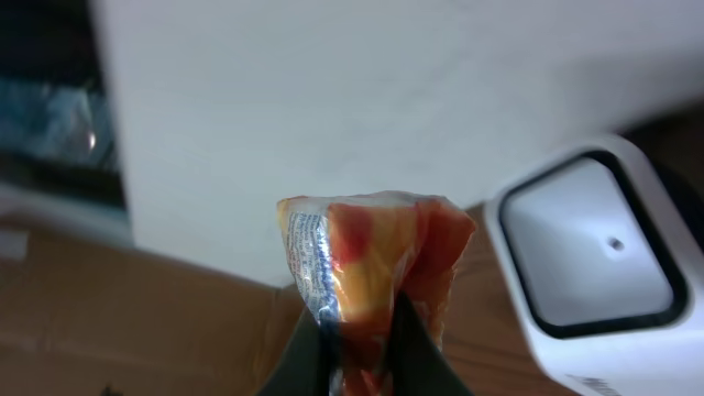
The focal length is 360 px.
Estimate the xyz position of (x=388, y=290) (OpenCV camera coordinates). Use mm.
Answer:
(8, 20, 75)

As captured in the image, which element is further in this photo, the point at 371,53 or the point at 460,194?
the point at 460,194

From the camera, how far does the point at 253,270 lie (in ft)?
2.607

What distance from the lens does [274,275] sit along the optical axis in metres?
0.789

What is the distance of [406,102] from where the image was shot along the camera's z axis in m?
0.267

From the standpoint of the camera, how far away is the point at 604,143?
180 millimetres

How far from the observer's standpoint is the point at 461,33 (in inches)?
8.27

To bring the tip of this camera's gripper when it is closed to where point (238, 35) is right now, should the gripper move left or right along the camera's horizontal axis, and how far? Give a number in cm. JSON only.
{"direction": "left", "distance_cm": 7.8}

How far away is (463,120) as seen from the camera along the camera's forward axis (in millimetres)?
270

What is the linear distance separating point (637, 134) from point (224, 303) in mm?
845

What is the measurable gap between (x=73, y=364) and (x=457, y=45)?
95.5 cm

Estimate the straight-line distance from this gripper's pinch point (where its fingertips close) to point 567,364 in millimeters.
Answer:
150

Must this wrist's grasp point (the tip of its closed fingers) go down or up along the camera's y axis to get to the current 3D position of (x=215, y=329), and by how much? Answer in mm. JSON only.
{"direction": "down", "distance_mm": 279}

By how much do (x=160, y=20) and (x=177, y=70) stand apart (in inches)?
1.74

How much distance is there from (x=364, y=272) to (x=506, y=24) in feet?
0.622

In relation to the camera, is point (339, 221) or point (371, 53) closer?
point (339, 221)

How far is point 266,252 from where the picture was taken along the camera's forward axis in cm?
66.3

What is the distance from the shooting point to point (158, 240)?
2.524ft

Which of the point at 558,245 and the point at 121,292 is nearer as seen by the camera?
the point at 558,245

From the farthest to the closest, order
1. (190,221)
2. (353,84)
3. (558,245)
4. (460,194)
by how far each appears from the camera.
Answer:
(190,221)
(460,194)
(353,84)
(558,245)

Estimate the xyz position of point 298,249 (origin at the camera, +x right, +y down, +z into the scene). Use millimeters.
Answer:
(-12, 12, 83)

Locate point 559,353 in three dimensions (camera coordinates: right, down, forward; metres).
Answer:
(0.109, 0.081, 0.183)

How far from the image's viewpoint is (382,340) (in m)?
0.074

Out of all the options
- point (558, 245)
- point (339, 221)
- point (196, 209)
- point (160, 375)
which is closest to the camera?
point (339, 221)

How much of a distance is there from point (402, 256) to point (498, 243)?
16.6cm

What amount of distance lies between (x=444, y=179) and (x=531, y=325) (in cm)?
16.7

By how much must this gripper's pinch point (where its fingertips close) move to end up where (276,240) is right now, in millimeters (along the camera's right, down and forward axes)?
(-120, 38, 501)
